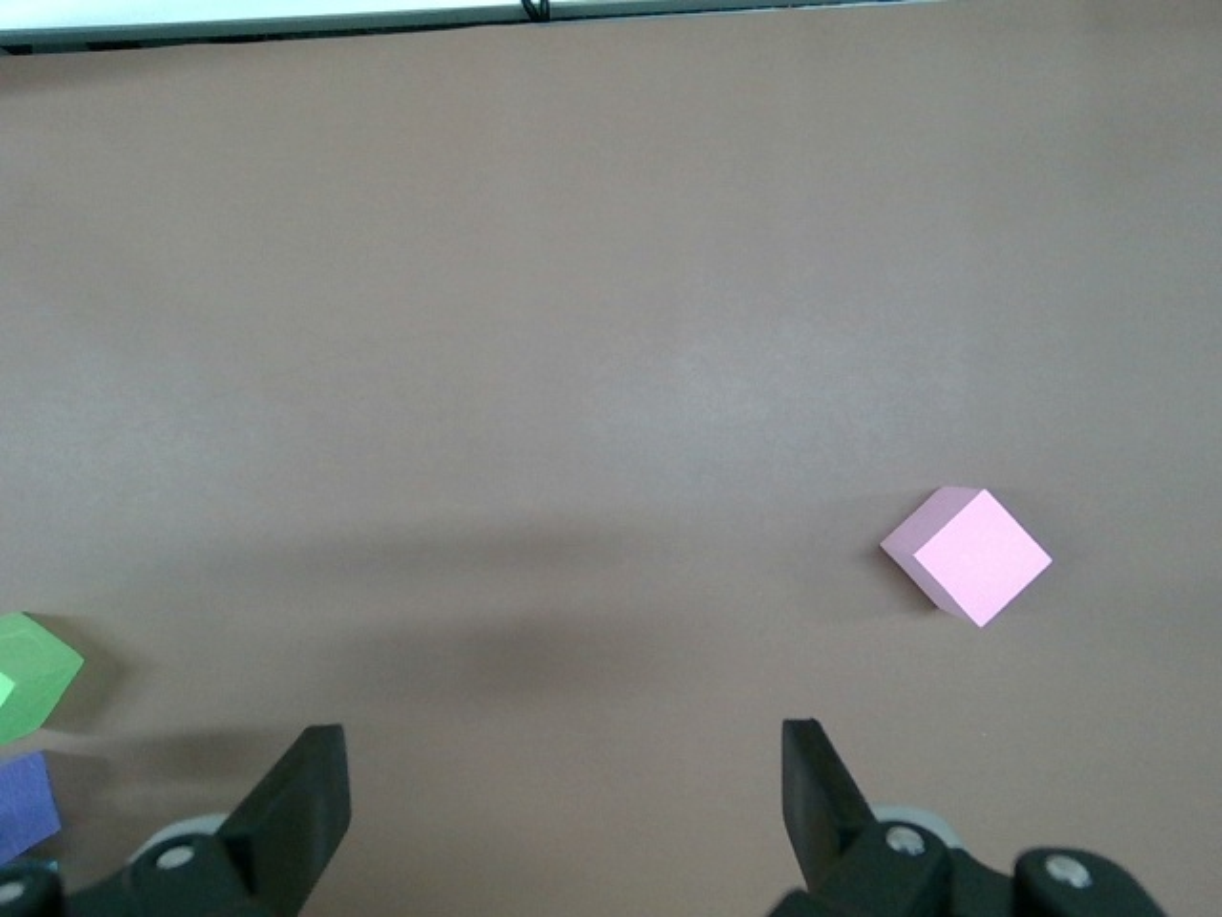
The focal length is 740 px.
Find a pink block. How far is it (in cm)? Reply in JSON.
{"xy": [961, 545], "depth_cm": 43.7}
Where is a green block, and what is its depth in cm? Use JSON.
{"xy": [41, 663], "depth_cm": 49.5}
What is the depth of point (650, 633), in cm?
50.9
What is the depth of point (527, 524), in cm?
51.3
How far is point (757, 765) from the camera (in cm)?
50.5
